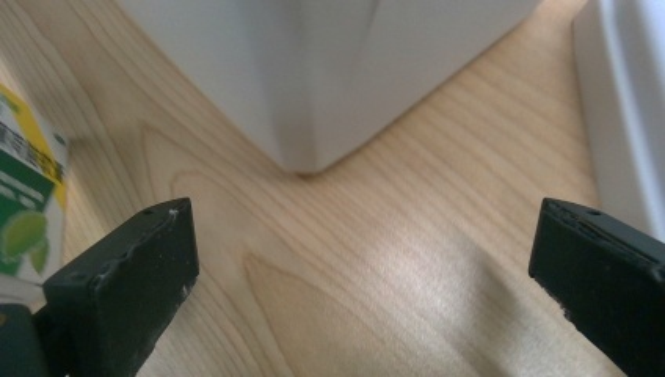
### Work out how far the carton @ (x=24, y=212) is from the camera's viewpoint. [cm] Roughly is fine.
Estimated at 10 cm.

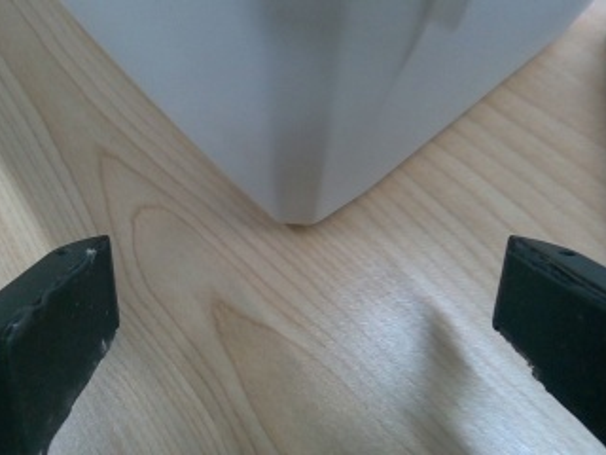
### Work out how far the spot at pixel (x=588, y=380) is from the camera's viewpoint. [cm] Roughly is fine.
Estimated at 7 cm.

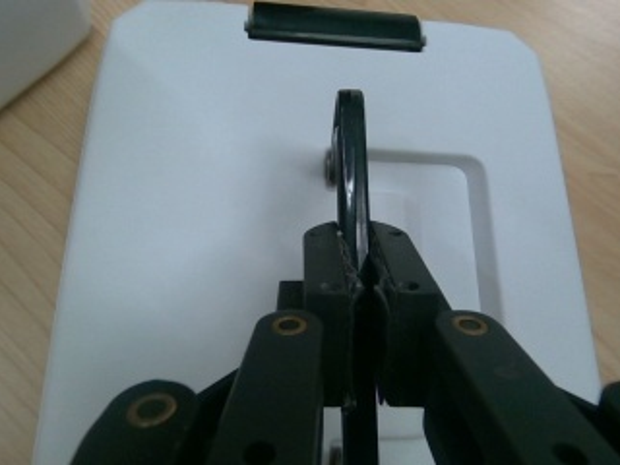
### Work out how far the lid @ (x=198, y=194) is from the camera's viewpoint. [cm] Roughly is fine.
Estimated at 16 cm.

